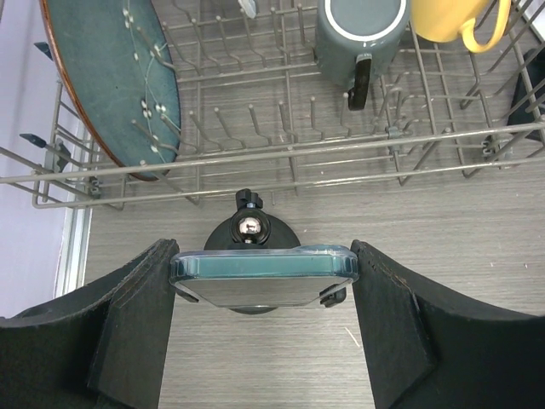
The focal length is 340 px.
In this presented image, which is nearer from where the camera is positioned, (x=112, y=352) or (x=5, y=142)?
(x=112, y=352)

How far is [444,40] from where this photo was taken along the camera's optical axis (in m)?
0.365

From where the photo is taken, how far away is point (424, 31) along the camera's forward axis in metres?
0.363

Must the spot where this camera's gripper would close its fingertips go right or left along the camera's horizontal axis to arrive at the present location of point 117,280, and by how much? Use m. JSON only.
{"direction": "left", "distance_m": 0.041}

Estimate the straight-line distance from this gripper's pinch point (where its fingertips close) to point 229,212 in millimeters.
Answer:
256

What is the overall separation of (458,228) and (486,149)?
0.089 m

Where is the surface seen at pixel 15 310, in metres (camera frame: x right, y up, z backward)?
(-0.283, -0.114, -0.363)

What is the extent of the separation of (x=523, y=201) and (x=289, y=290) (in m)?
0.356

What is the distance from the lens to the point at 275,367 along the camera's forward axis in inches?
14.00

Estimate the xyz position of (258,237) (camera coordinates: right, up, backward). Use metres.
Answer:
(-0.009, -0.019, -0.204)

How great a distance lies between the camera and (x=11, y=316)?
0.359 metres

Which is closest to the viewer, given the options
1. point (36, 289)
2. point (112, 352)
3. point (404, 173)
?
point (112, 352)

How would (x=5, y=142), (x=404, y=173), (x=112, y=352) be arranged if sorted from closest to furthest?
(x=112, y=352) < (x=404, y=173) < (x=5, y=142)

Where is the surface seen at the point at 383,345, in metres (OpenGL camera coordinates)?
(0.034, -0.043, -0.103)

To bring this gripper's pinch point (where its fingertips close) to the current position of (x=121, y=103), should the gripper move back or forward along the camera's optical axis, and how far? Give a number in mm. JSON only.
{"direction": "forward", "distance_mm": 150}

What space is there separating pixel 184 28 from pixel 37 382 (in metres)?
0.485

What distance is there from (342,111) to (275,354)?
288 mm

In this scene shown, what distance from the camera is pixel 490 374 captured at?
58mm

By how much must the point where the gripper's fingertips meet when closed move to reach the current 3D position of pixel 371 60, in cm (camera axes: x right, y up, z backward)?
(9.5, 15.5, -16.1)

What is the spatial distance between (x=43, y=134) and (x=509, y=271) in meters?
0.555

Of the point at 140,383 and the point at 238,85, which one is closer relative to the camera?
the point at 140,383

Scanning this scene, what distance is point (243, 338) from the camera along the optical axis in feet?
1.201

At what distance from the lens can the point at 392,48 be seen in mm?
315

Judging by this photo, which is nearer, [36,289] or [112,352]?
[112,352]

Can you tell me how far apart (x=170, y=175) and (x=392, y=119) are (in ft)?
0.924

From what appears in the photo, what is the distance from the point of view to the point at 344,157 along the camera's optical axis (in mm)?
399

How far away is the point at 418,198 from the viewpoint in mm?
380
